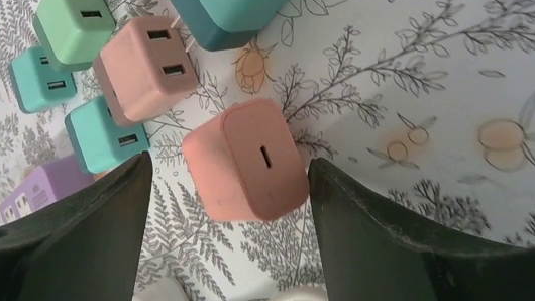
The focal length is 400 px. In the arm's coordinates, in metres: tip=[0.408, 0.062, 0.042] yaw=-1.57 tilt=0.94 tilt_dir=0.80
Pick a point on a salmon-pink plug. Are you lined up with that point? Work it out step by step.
Salmon-pink plug: pixel (247, 159)
Spot straight below the gripper: (229, 164)
Error right in the image ≈ 0.015 m
Error up in the image ≈ 0.008 m
Image right, in the arm's axes = (cos(yaw), sin(yaw)) = (cos(-1.57), sin(-1.57)) = (0.001, -1.000)
Image up, in the arm's axes = (-sin(yaw), cos(yaw)) = (1.000, 0.001)
Move = error right × image right + error up × image up = 0.015 × (0.001, -1.000) + 0.008 × (1.000, 0.001) = (0.008, -0.015) m
New position = tip + move = (0.408, 0.062) + (0.008, -0.015) = (0.416, 0.047) m
Distance to move = √(0.008² + (-0.015)²) = 0.017 m
Lined up (within 0.02 m)? 0.017 < 0.02, so yes
